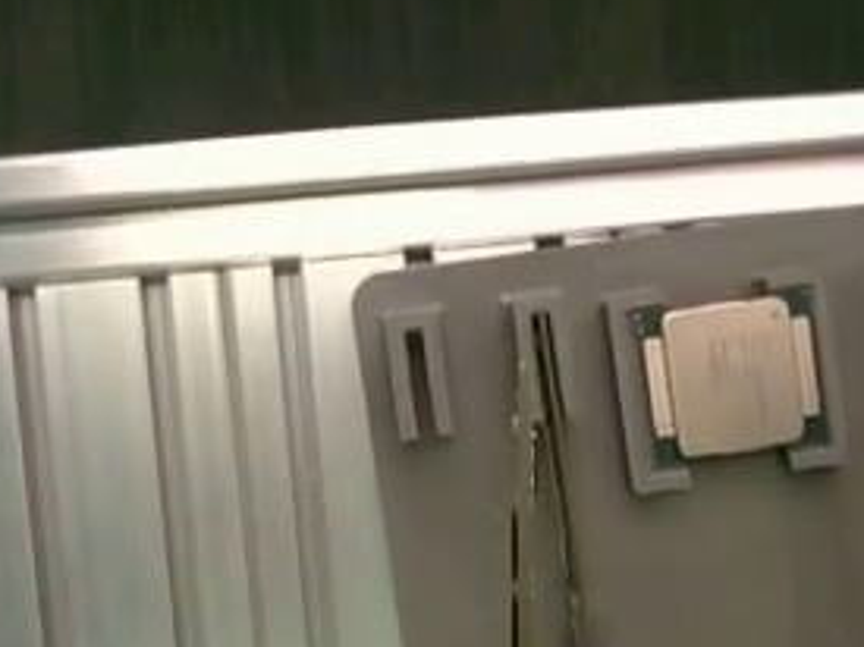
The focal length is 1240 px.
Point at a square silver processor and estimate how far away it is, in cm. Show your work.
Location: (736, 387)
Opposite edges: (647, 389), (816, 367)
Size in the image = √((816 - 647)² + (389 - 367)²) = 170 px
True size ≈ 4.9 cm
Depth = focal length × true size / size in the image = 1240 × 4.9 / 170 = 35.7 cm
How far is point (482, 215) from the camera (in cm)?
37.4
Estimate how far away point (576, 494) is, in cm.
36.8
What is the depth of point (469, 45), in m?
1.196
